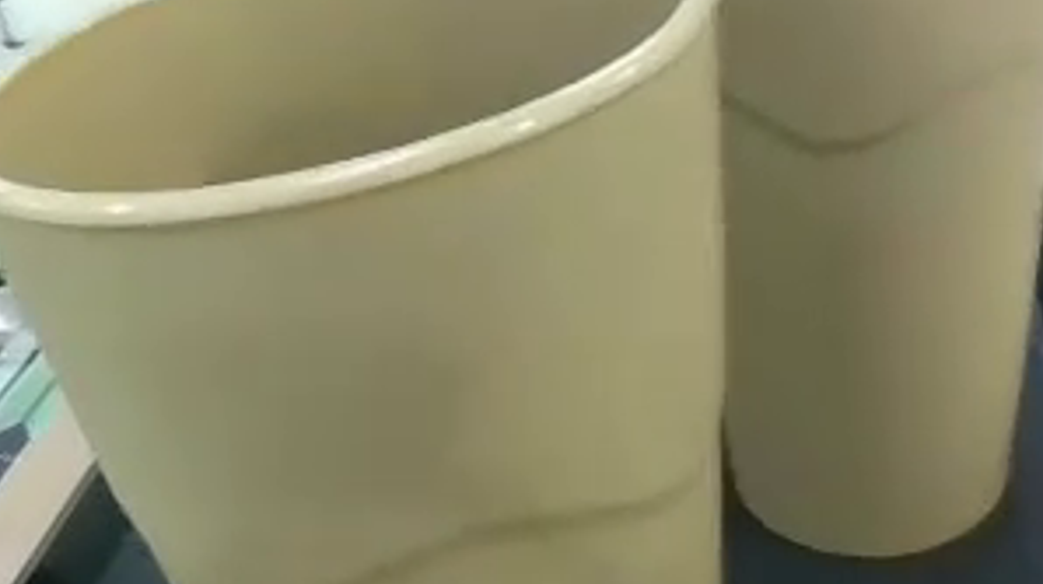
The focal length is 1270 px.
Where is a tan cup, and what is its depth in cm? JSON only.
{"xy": [348, 218], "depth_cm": 10.3}
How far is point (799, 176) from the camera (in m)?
0.22
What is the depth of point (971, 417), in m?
0.25
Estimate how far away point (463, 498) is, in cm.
12.3
